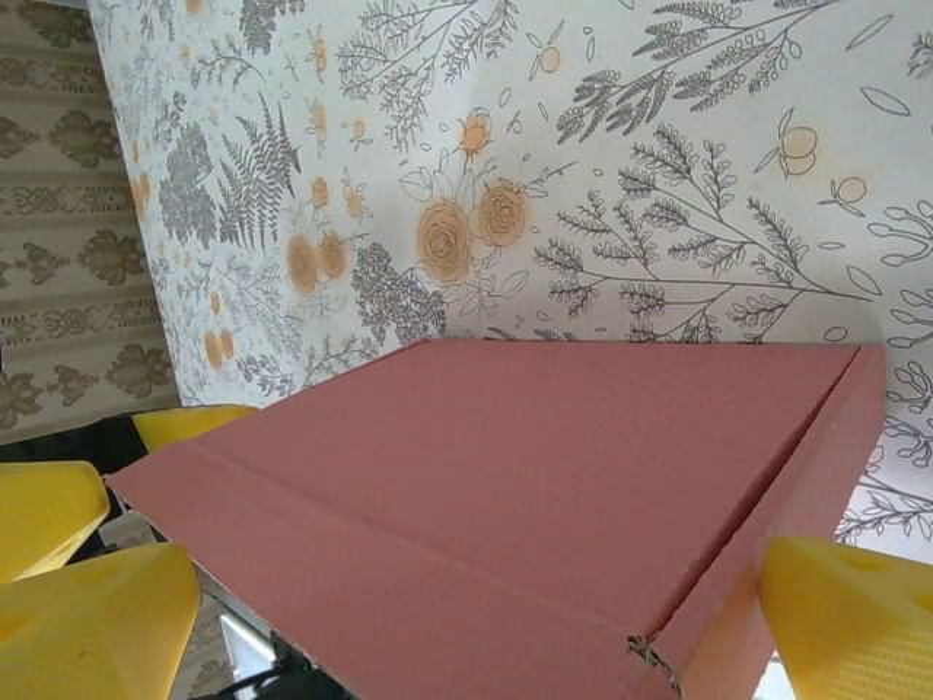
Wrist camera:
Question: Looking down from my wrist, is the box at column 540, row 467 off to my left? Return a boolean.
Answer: False

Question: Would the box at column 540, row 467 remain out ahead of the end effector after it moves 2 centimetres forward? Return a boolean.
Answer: True

